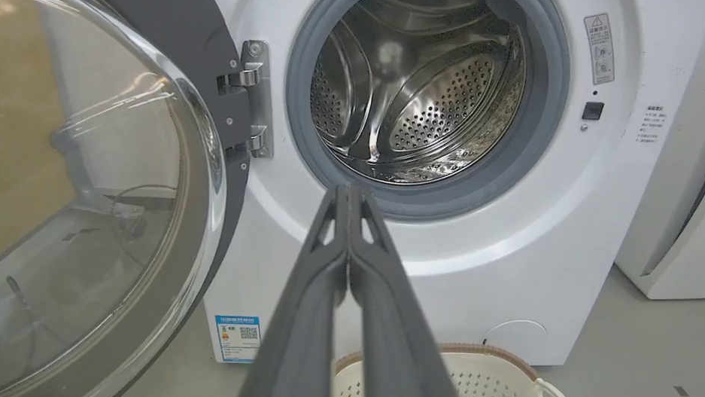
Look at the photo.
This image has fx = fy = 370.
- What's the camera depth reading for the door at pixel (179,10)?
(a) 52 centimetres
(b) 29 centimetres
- b
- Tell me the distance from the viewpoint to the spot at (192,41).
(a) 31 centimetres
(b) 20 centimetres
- a
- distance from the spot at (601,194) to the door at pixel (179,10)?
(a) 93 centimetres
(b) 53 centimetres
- b
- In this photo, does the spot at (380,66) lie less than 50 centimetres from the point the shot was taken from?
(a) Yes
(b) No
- b
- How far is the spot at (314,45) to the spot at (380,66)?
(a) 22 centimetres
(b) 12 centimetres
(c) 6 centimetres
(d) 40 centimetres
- d
